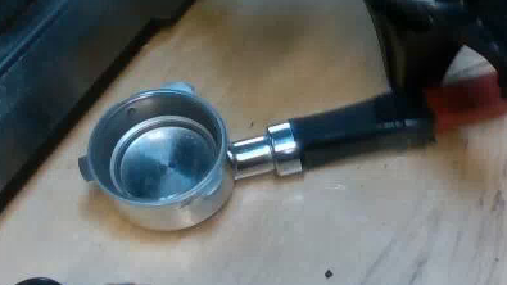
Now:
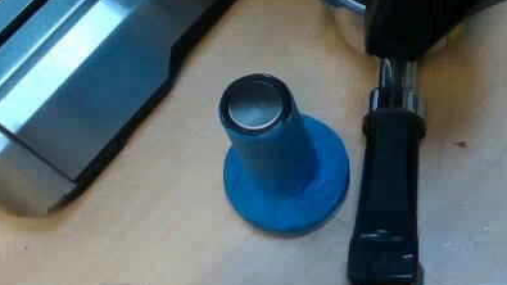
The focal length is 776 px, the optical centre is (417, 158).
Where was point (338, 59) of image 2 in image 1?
[122, 243]
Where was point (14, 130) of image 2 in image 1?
out of view
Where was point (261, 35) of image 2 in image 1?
[41, 227]
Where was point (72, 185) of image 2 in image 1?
out of view
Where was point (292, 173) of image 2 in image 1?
out of view
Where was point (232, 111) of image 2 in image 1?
out of view
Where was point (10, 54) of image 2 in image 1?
out of view
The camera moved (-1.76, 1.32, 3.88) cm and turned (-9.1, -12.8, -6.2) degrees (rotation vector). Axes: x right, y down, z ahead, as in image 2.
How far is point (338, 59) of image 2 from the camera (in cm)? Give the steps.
In image 1: (122, 243)
Lens distortion: small
With the camera's turn undone = (122, 243) rotated by (9.1, 12.8, 6.2) degrees = (308, 96)
Disparity in y = 96 - 59 = 37 px
Pixels from centre = 96 - 158 = -62 px
Depth = (focal length * move down - pixels from centre * move ahead) / disparity = (776 * 1.32 - (-62) * 3.88) / 37 = (1024.32 - (-240.56)) / 37 = 1264.88 / 37 = 34.2 cm
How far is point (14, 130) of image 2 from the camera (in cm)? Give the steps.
In image 1: out of view, so can't triangulate
Depth ≈ 27.5 cm
